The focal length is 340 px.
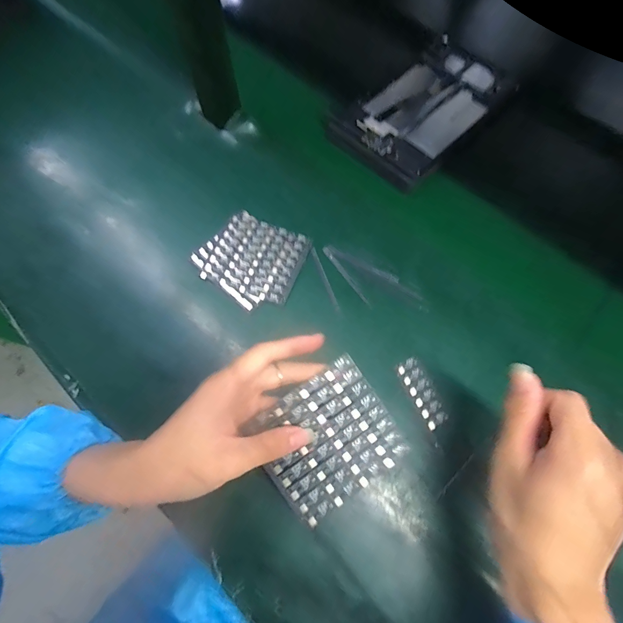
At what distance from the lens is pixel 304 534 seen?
1.031 feet

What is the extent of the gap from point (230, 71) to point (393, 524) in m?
0.538

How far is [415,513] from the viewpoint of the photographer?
12.40 inches

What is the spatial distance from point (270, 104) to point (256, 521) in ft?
1.603

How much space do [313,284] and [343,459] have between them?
195mm

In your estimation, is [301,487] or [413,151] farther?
[413,151]

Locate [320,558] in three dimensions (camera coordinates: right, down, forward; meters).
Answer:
(0.008, 0.220, 0.307)

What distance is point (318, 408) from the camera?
28.0 cm

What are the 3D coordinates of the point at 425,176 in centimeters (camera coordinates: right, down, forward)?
(14.6, -17.3, 44.2)

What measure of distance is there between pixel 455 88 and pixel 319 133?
0.708ft

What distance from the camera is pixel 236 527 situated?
313mm

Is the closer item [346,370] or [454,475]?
[346,370]

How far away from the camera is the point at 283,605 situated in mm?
293

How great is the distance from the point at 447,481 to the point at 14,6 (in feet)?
2.861

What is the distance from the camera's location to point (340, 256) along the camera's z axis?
0.413 m

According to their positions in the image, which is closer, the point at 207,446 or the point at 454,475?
the point at 207,446

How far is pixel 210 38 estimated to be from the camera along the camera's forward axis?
0.397 meters

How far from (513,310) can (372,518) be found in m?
0.269

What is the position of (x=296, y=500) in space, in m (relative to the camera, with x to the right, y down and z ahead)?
(-0.012, 0.150, 0.272)

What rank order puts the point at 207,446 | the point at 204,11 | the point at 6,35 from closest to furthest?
1. the point at 207,446
2. the point at 204,11
3. the point at 6,35

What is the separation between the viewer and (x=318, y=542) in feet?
1.023

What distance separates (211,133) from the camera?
47.7 centimetres

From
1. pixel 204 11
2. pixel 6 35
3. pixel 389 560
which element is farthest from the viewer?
pixel 6 35
